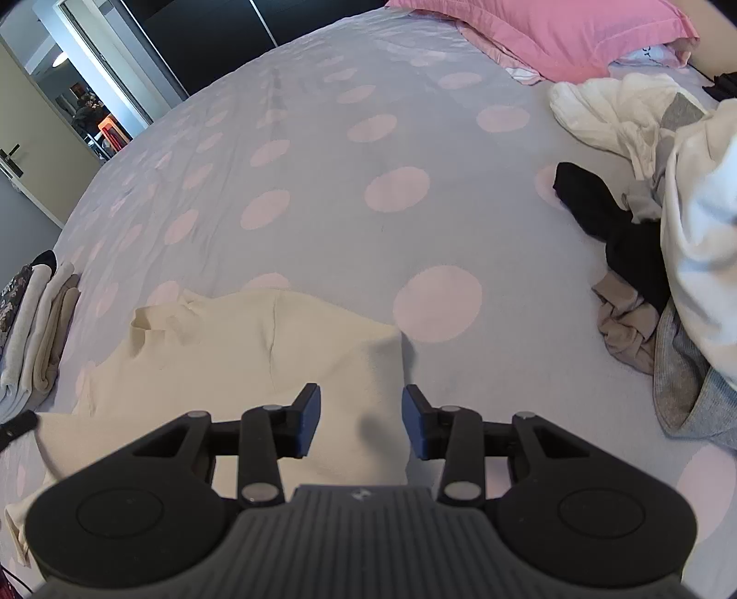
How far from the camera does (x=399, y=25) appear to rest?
73.6 cm

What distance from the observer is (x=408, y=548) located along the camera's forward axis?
4.2 centimetres

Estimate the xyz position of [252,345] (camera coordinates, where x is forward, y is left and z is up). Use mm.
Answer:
(308, 105, -33)

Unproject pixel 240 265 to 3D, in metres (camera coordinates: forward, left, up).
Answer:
(0.377, 0.143, 0.052)

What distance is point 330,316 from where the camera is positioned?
0.957 ft

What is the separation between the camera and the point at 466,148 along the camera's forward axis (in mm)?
355

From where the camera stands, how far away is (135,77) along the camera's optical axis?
7.353ft

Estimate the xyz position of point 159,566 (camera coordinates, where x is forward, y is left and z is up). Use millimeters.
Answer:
(33, 30, -38)

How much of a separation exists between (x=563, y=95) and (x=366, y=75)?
399mm

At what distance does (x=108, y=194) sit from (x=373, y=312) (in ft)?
3.398

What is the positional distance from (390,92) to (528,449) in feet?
1.891

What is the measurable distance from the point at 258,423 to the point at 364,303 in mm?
212

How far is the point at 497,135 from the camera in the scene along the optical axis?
0.351 meters

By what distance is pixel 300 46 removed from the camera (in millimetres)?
905

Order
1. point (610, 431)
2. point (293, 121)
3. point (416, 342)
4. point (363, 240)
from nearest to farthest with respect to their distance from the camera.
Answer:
point (610, 431), point (416, 342), point (363, 240), point (293, 121)

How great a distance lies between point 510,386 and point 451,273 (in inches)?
4.20

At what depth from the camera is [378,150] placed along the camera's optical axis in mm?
402

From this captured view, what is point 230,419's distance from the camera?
27.7 centimetres

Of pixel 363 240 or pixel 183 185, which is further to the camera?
pixel 183 185

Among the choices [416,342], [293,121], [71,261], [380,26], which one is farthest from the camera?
[380,26]

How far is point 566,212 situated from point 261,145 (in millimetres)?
488

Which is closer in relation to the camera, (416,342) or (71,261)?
(416,342)

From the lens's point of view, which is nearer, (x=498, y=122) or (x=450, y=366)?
(x=450, y=366)
